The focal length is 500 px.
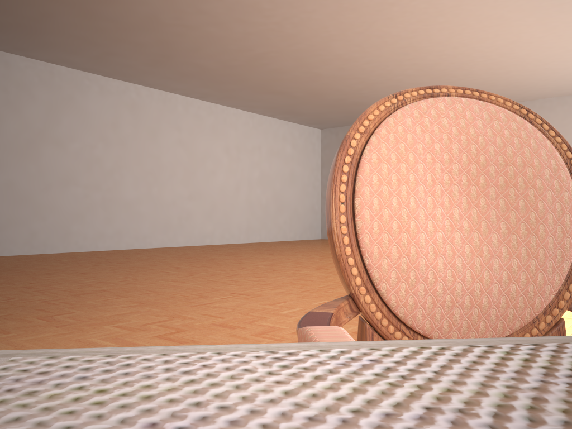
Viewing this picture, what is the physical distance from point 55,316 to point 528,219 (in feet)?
12.2

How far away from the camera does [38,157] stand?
1021 centimetres

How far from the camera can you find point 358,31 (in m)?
8.62

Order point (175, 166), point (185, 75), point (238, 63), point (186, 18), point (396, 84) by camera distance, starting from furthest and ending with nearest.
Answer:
1. point (175, 166)
2. point (396, 84)
3. point (185, 75)
4. point (238, 63)
5. point (186, 18)

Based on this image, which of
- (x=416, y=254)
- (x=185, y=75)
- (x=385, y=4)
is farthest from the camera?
(x=185, y=75)

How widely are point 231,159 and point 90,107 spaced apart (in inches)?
177

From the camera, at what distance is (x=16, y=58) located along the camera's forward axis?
32.4 ft

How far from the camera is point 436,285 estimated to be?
666mm

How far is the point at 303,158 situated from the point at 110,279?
11969 millimetres

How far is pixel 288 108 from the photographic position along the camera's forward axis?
1466cm

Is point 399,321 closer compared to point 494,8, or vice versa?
point 399,321

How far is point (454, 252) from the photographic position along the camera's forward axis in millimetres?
673

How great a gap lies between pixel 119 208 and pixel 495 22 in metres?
8.70

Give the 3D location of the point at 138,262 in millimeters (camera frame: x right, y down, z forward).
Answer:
(-2488, 703, 8342)

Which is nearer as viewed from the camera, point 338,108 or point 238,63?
point 238,63

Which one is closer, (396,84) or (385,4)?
(385,4)

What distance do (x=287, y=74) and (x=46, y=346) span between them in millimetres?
9368

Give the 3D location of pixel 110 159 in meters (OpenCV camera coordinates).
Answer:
(-4.08, -1.42, 11.49)

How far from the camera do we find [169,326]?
3349 millimetres

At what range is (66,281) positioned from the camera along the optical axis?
5733 millimetres

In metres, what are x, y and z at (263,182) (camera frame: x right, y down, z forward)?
(-0.70, -1.21, 15.66)

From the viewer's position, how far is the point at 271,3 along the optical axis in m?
7.53

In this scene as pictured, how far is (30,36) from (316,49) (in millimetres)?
5220
